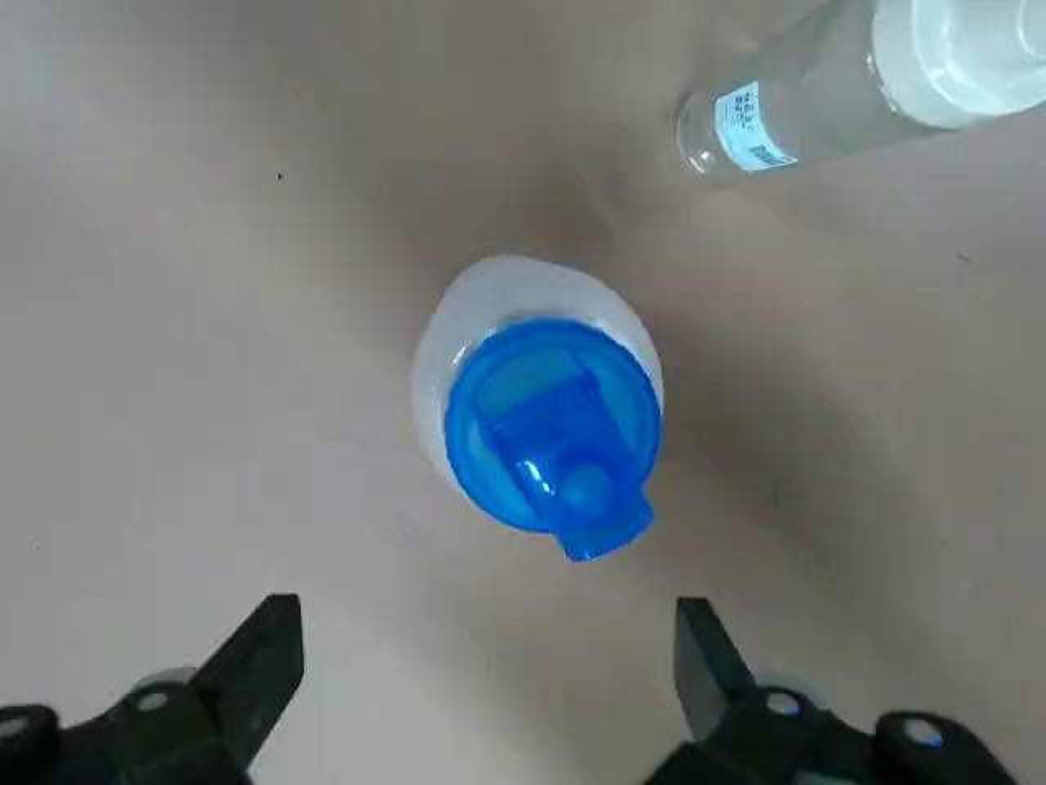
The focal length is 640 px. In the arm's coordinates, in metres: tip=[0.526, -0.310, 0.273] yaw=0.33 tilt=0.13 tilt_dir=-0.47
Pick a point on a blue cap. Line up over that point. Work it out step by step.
Blue cap: at (553, 412)
Where the gripper would land: (483, 389)
Offset right in the picture: about 0.018 m
Offset up in the picture: about 0.043 m (as if seen from straight overhead; perspective puts the point's pixel below the landing spot)
Picture right, in the arm's axes = (cos(yaw), sin(yaw)) = (cos(0.33), sin(0.33)) = (0.946, 0.324)
Picture up, in the arm's axes = (-sin(yaw), cos(yaw)) = (-0.324, 0.946)
Move = offset right * picture right + offset up * picture up = 0.018 * (0.946, 0.324) + 0.043 * (-0.324, 0.946) = (0.003, 0.047) m
New position = tip + move = (0.526, -0.310) + (0.003, 0.047) = (0.529, -0.263) m
Distance to move = sqrt(0.003^2 + 0.047^2) = 0.047 m
Lined up to begin with (within 0.02 m)? 0.047 >= 0.02, so no
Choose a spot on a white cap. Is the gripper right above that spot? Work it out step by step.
White cap: at (960, 64)
Where the gripper would land: (483, 389)
Offset right in the picture: about 0.136 m
Offset up in the picture: about 0.137 m
Picture right, in the arm's axes = (cos(yaw), sin(yaw)) = (cos(0.33), sin(0.33)) = (0.946, 0.324)
Picture up, in the arm's axes = (-sin(yaw), cos(yaw)) = (-0.324, 0.946)
Move = offset right * picture right + offset up * picture up = 0.136 * (0.946, 0.324) + 0.137 * (-0.324, 0.946) = (0.084, 0.174) m
New position = tip + move = (0.526, -0.310) + (0.084, 0.174) = (0.610, -0.136) m
Distance to move = sqrt(0.084^2 + 0.174^2) = 0.193 m
Lined up (within 0.02 m)? 0.193 >= 0.02, so no
